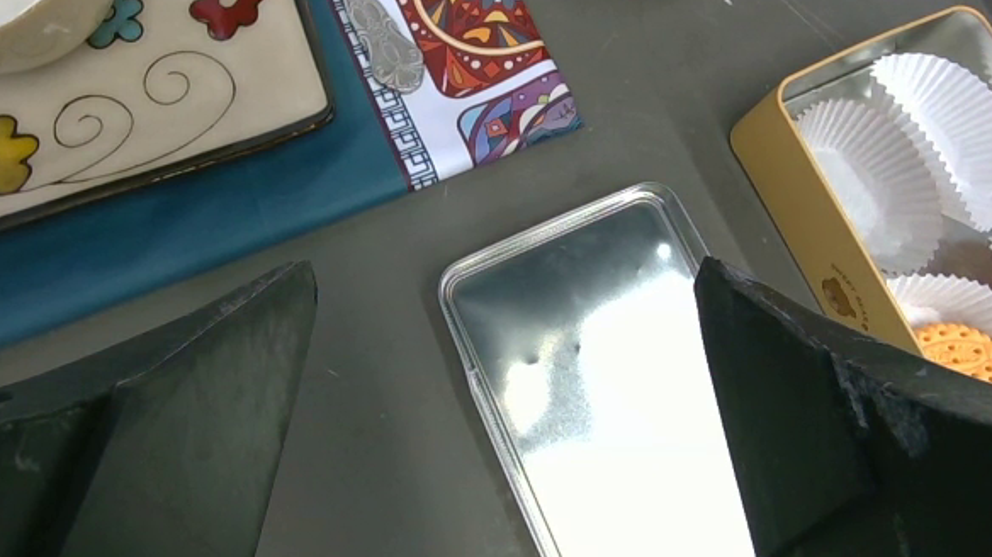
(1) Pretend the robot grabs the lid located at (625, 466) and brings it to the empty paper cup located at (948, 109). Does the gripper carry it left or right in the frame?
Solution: right
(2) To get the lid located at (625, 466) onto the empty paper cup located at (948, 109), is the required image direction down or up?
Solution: up
